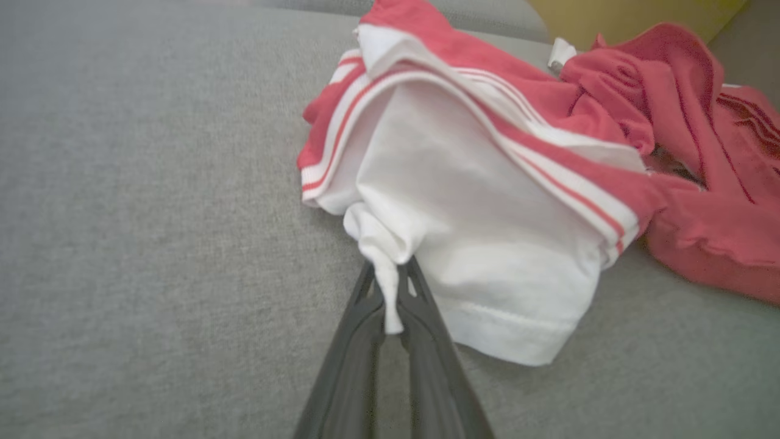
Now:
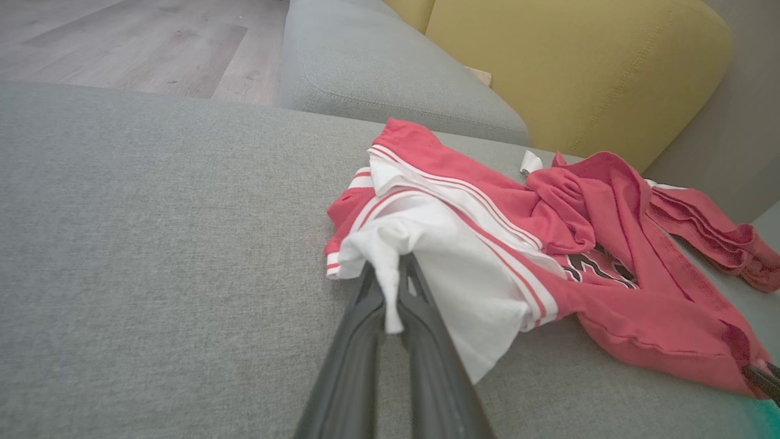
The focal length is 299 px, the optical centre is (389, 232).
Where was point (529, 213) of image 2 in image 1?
[568, 112]
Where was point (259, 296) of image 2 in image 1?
[209, 233]
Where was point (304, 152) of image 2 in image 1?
[269, 47]
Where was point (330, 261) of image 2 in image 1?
[306, 179]
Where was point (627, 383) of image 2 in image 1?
[693, 315]
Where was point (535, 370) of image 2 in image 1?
hidden
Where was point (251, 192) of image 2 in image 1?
[197, 99]
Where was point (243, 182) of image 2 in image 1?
[185, 86]
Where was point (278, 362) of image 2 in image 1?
[240, 320]
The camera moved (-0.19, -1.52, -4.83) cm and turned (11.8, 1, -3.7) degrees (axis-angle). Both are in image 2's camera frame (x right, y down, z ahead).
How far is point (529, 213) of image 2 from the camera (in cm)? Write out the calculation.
Match in image 1: (568, 112)
Lens distortion: small
With the camera's turn undone = (568, 112) rotated by (-11.8, -1, 3.7) degrees = (557, 190)
Shift in x = 557 - 529 = 28 px
Pixels from centre = 557 - 389 = 168 px
Depth = (focal length * move right - pixels from centre * move ahead) / shift = (299 * (-0.19) - 168 * (-4.83)) / 28 = (-56.81 - (-811.44)) / 28 = 754.63 / 28 = 27.0 cm
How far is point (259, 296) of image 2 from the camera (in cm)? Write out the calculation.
Match in image 1: (209, 233)
Lens distortion: small
With the camera's turn undone = (209, 233) rotated by (-11.8, -1, 3.7) degrees = (197, 284)
Shift in x = 197 - 259 = -62 px
Pixels from centre = 197 - 389 = -192 px
Depth = (focal length * move right - pixels from centre * move ahead) / shift = (299 * (-0.19) - (-192) * (-4.83)) / (-62) = (-56.81 - 927.36) / (-62) = -984.17 / (-62) = 15.9 cm
